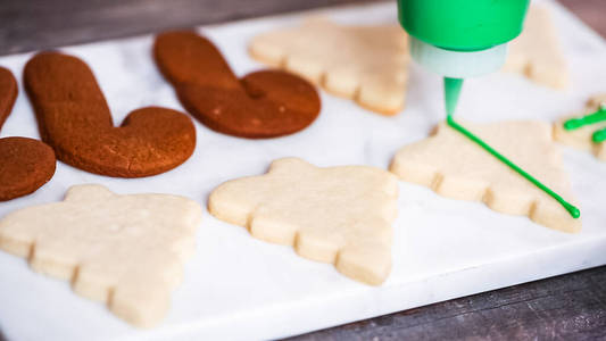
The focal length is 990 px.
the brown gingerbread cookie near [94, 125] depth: 422 mm
